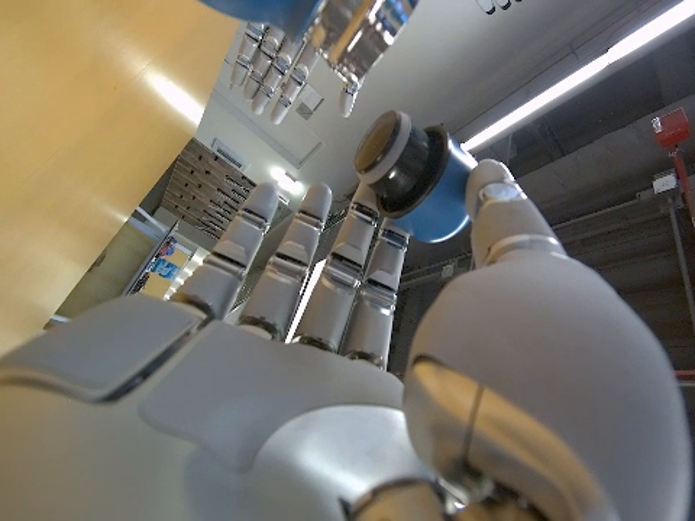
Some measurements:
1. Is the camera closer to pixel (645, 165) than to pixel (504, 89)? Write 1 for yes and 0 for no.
1
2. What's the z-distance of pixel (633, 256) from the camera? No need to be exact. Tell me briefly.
Pixel (633, 256) has a depth from the camera of 2.6m.
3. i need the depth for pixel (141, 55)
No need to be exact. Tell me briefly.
From the lens, pixel (141, 55) is about 0.6m away.
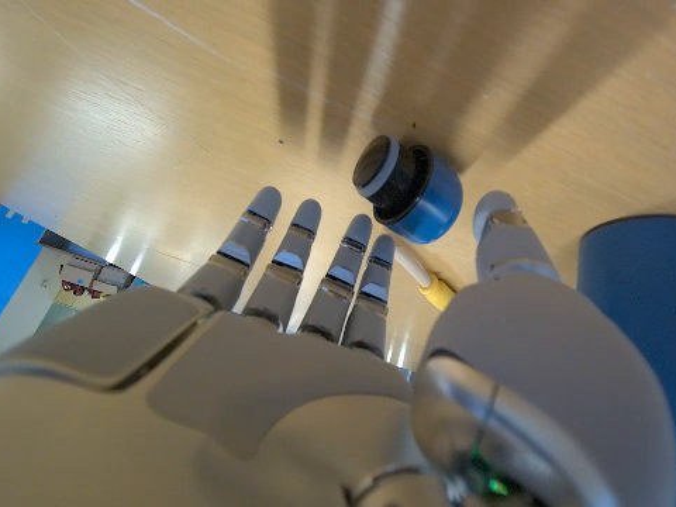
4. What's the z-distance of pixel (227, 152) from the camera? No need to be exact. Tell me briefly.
Pixel (227, 152) has a depth from the camera of 0.2m.
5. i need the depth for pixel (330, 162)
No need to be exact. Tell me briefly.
From the lens, pixel (330, 162) is about 0.2m away.
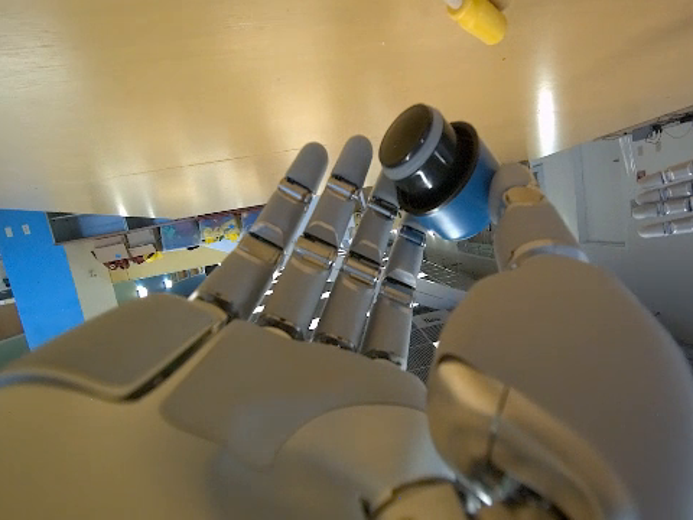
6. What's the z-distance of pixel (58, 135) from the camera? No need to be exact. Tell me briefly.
Pixel (58, 135) has a depth from the camera of 0.4m.
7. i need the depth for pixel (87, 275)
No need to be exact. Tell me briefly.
From the lens, pixel (87, 275) is about 4.6m away.
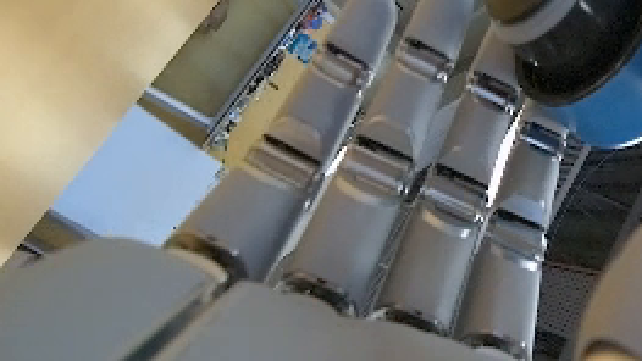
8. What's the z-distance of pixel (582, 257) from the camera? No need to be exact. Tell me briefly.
Pixel (582, 257) has a depth from the camera of 3.5m.
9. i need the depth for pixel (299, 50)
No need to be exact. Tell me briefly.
From the lens, pixel (299, 50) is about 4.0m away.
